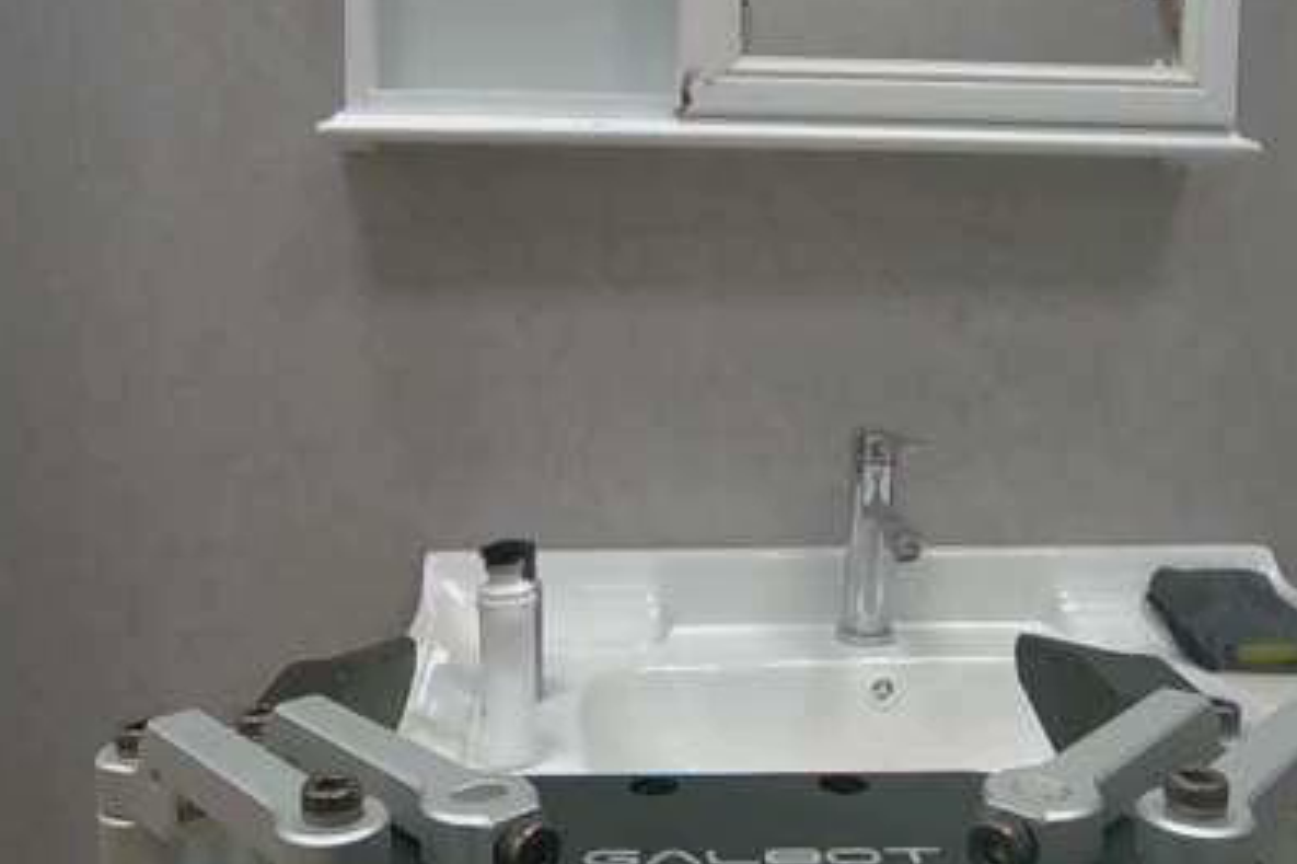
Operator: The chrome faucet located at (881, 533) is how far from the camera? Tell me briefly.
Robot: Depth: 108.6 cm.
